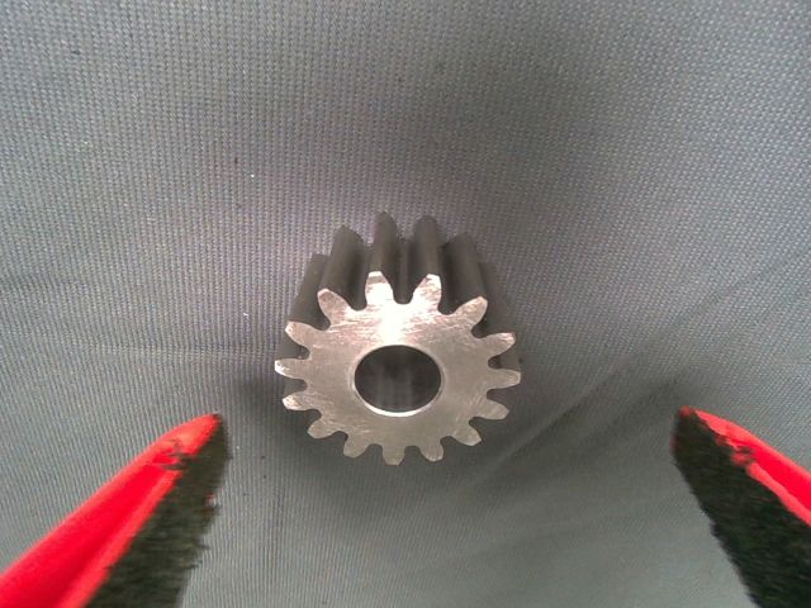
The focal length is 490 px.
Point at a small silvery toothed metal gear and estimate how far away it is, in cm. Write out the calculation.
Pixel: (398, 341)
Endpoints: (295, 301), (515, 384)
Span in the image = √((515 - 295)² + (384 - 301)²) = 235 px
True span ≈ 3.9 cm
Distance = focal length · true span / span in the image = 490 · 3.9 / 235 = 8.1 cm
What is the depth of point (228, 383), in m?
0.112
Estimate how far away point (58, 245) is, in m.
0.093
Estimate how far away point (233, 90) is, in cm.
8.0
